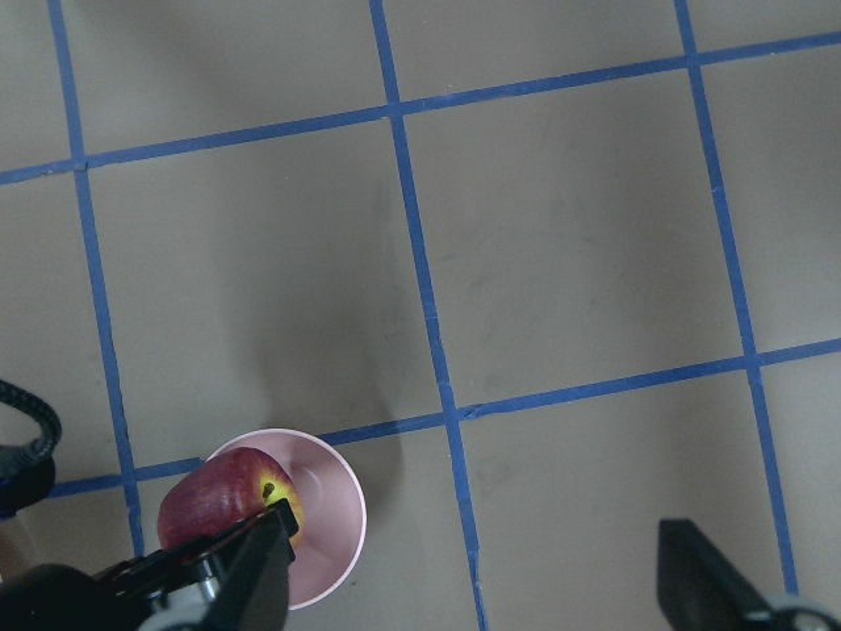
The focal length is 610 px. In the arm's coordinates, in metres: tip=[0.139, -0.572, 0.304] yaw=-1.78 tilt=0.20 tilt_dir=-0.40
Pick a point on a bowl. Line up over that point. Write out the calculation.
Bowl: pixel (335, 527)
Where the gripper would land: (429, 431)
Error right in the picture ≈ -0.070 m
Error up in the picture ≈ -0.066 m
Picture right, in the arm's axes = (cos(yaw), sin(yaw)) = (cos(-1.78), sin(-1.78)) = (-0.208, -0.978)
Picture up, in the arm's axes = (-sin(yaw), cos(yaw)) = (0.978, -0.208)
Move = error right * picture right + error up * picture up = -0.070 * (-0.208, -0.978) + (-0.066) * (0.978, -0.208) = (-0.050, 0.082) m
New position = tip + move = (0.139, -0.572) + (-0.050, 0.082) = (0.089, -0.490) m
Distance to move = sqrt((-0.050)^2 + 0.082^2) = 0.096 m
Lined up before moving (within 0.02 m)? 0.096 >= 0.02, so no
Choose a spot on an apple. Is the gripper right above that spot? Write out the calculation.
Apple: pixel (217, 500)
Where the gripper would land: (429, 431)
Error right in the picture ≈ -0.126 m
Error up in the picture ≈ -0.026 m
Picture right, in the arm's axes = (cos(yaw), sin(yaw)) = (cos(-1.78), sin(-1.78)) = (-0.208, -0.978)
Picture up, in the arm's axes = (-sin(yaw), cos(yaw)) = (0.978, -0.208)
Move = error right * picture right + error up * picture up = -0.126 * (-0.208, -0.978) + (-0.026) * (0.978, -0.208) = (0.001, 0.129) m
New position = tip + move = (0.139, -0.572) + (0.001, 0.129) = (0.140, -0.443) m
Distance to move = sqrt(0.001^2 + 0.129^2) = 0.129 m
Lined up (within 0.02 m)? 0.129 >= 0.02, so no
